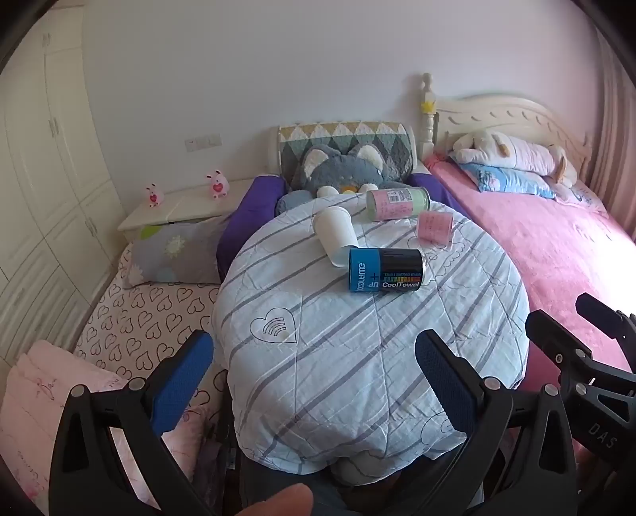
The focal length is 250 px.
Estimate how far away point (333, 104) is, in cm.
111.9
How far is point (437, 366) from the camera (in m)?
0.086
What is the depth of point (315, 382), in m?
0.268
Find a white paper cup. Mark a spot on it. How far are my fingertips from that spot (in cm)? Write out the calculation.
Where the fingertips would meet: at (312, 325), depth ≈ 13.1 cm
White paper cup: at (334, 230), depth ≈ 40.8 cm
Forward = object depth − fingertip depth = 40.8 − 13.1 = 27.7 cm
Right of the fingertips ≈ 3.7 cm
Down from the fingertips ≈ -8.7 cm
Distance = √(forward² + right² + down²) = √(27.7² + 3.7² + (-8.7)²) = 29.3 cm
